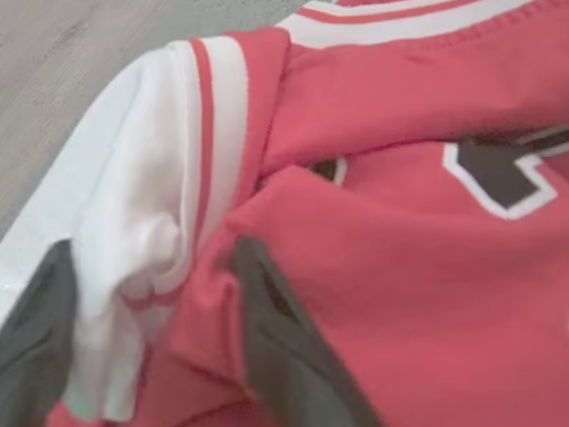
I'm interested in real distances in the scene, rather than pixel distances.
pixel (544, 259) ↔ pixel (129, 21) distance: 96.9 cm
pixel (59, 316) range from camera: 8.1 cm
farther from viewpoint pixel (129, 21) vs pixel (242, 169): Pixel (129, 21)
